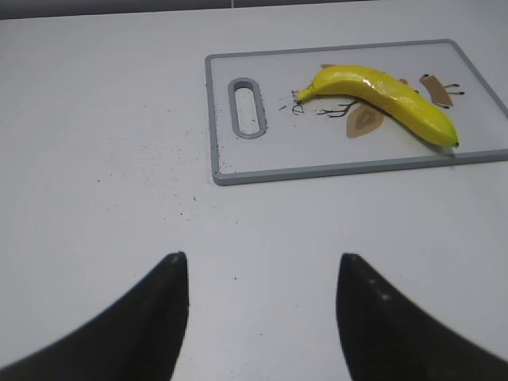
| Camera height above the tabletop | 32.9 cm |
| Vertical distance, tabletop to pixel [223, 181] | 0.0 cm |
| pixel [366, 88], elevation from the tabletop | 2.6 cm |
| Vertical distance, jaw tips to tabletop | 21.5 cm |
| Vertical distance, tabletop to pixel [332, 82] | 2.6 cm |
